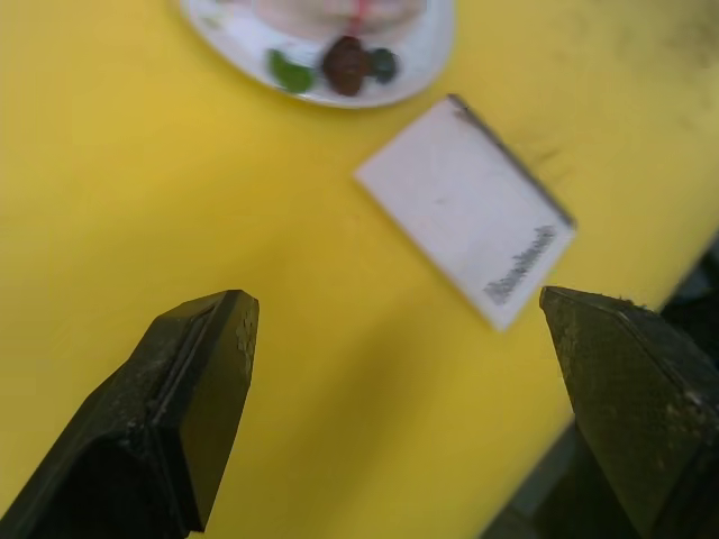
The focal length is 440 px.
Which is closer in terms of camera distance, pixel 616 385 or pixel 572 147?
pixel 616 385

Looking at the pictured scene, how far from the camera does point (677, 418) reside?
6.0cm

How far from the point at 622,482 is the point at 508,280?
111mm

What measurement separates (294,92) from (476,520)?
0.541ft

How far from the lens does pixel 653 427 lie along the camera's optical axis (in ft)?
0.211

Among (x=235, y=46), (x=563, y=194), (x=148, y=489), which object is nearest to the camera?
(x=148, y=489)

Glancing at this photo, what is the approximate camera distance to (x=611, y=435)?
75mm

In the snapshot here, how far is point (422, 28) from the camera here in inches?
7.49

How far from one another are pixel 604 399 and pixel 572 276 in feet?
0.434

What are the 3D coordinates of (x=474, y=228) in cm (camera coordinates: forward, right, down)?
(18.0, 4.6, -1.6)

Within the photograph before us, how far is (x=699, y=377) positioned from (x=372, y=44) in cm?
15.8

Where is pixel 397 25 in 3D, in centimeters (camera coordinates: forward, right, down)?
(17.7, 1.5, -9.8)

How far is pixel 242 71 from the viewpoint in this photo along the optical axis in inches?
6.66

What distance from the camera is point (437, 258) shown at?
170 mm

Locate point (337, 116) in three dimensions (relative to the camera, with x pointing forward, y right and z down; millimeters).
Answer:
(178, -9, -61)

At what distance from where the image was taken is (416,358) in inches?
6.24

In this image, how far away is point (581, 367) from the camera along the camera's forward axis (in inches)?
3.36

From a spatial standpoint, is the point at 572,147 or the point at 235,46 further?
the point at 572,147

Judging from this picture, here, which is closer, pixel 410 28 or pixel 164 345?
pixel 164 345

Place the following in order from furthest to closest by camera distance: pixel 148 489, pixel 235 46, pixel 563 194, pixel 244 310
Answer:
pixel 563 194, pixel 235 46, pixel 244 310, pixel 148 489

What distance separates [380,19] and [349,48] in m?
0.018

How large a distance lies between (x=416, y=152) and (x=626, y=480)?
0.140 meters

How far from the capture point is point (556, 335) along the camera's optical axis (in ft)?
0.318
